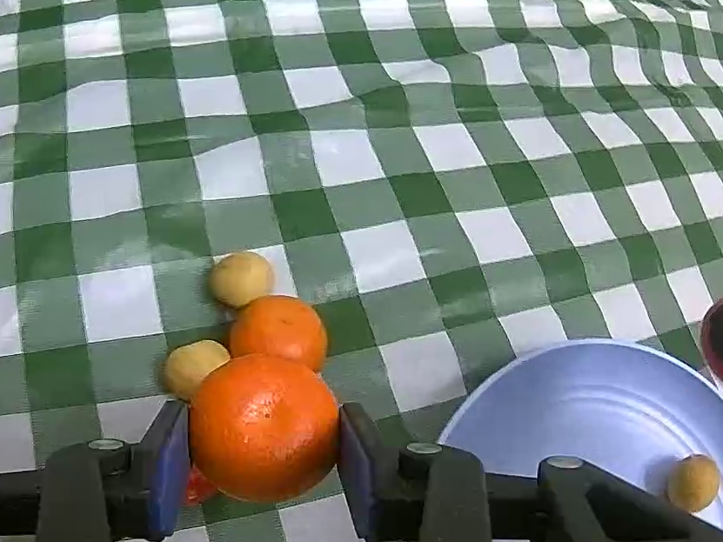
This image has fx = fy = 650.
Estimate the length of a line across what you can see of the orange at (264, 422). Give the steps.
Real size ≈ 3.4 cm
Opposite edges: (264, 354), (264, 501)
Apparent size = 501 − 354 = 147 px
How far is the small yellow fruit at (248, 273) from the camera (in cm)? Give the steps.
Real size ≈ 2.8 cm
Opposite edges: (211, 293), (269, 263)
Apparent size = √((269 − 211)² + (293 − 263)²) = 65 px
Distance = focal length × real size ÷ apparent size = 650 × 2.8 ÷ 65 = 28.0 cm
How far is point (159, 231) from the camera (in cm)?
29.5
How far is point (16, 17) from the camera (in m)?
0.363
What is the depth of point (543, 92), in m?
0.375
